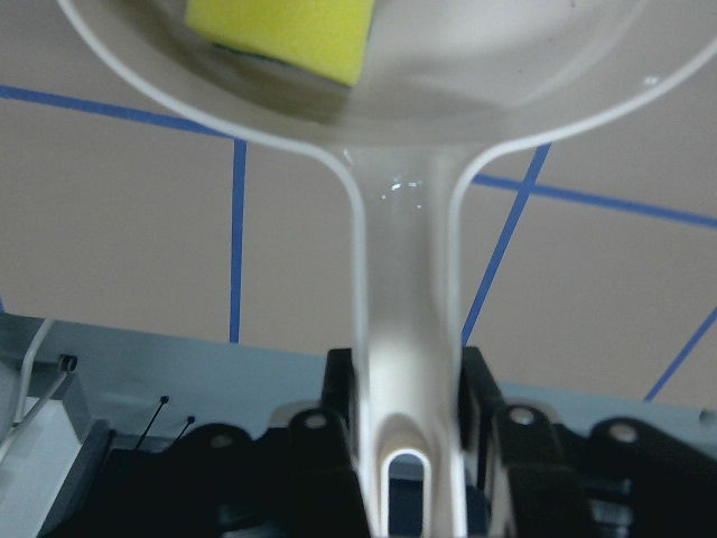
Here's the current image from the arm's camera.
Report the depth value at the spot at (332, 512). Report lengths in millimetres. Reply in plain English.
I'd estimate 81 millimetres.
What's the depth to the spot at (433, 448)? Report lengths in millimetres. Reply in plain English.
143 millimetres or so.
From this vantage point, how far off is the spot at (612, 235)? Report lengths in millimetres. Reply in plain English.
The camera is 450 millimetres from the spot at (612, 235).
